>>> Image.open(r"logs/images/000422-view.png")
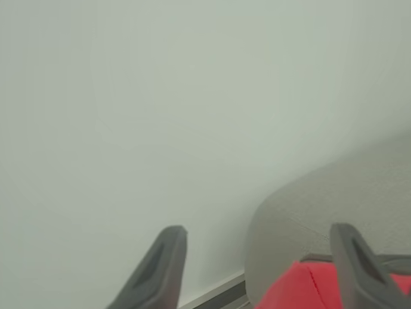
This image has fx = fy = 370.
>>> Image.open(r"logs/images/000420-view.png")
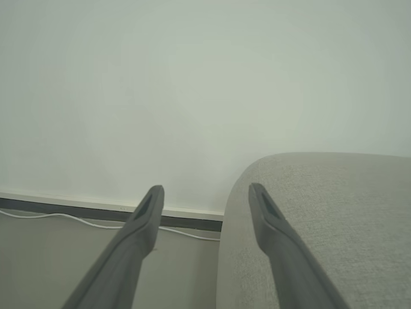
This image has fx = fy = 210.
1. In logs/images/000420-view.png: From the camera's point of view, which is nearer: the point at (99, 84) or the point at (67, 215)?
the point at (99, 84)
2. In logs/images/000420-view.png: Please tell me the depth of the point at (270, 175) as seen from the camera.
around 29 centimeters
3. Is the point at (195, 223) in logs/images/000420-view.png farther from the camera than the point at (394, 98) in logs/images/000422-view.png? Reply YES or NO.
NO
